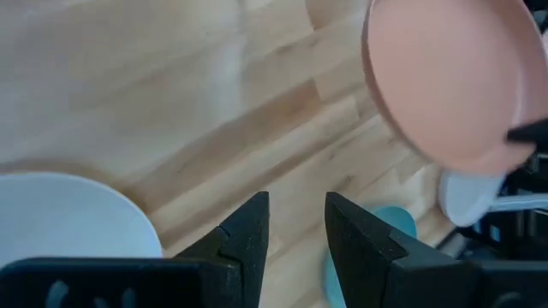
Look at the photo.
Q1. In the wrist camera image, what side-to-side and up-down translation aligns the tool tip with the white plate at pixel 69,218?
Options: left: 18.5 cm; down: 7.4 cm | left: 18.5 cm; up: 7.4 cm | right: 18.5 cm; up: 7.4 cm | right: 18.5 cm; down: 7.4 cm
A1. left: 18.5 cm; down: 7.4 cm

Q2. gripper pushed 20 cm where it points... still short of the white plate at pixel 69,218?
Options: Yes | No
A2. No

